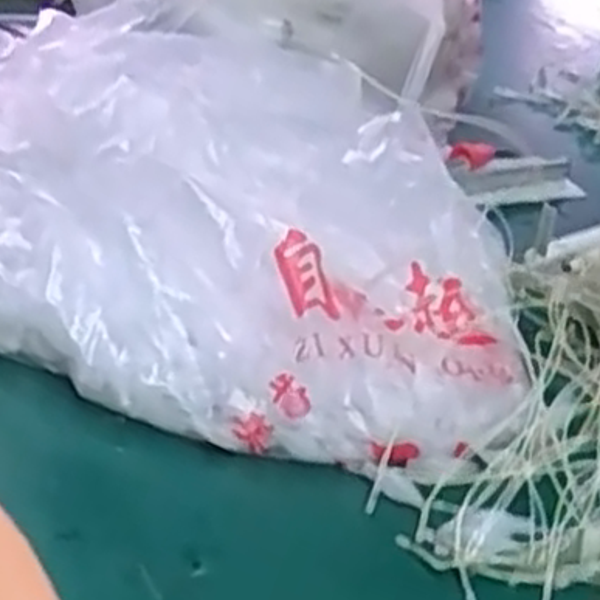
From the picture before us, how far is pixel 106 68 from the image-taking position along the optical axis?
60.4 cm

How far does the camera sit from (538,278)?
653 mm

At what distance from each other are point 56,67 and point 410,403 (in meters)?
0.27

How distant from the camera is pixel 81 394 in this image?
50.5 centimetres

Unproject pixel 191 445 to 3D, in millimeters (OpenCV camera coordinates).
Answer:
(-49, 66, 499)

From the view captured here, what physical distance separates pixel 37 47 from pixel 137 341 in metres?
0.19

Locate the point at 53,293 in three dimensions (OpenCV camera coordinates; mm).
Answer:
(-114, -3, 502)

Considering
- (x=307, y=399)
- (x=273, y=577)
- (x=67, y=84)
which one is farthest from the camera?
(x=67, y=84)

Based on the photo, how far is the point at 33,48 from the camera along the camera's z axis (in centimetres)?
58.9

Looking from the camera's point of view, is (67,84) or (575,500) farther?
(67,84)

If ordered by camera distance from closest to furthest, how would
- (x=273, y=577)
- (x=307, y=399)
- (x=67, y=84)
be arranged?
(x=273, y=577) → (x=307, y=399) → (x=67, y=84)

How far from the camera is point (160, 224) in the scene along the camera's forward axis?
1.861ft

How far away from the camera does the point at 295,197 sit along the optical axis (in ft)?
1.78

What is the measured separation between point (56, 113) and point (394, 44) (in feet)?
0.86

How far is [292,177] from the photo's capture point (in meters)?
0.55

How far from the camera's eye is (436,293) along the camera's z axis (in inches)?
21.23

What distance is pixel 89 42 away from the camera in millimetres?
590

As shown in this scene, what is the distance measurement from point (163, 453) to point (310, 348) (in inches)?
3.26

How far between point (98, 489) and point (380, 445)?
127 mm

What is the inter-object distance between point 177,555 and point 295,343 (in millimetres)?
117

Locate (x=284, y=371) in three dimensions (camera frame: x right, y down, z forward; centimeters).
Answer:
(-0.7, 3.2, 50.3)

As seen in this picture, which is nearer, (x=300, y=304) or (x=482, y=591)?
(x=482, y=591)

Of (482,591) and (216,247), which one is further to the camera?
(216,247)
